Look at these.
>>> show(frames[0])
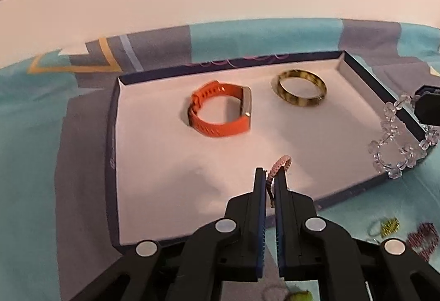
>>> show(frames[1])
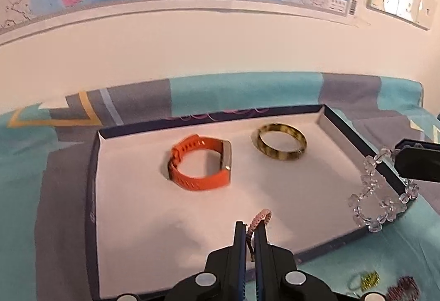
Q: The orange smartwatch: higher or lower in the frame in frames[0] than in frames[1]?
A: higher
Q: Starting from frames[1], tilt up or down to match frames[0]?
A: down
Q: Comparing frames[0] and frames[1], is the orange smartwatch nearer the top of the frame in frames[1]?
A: no
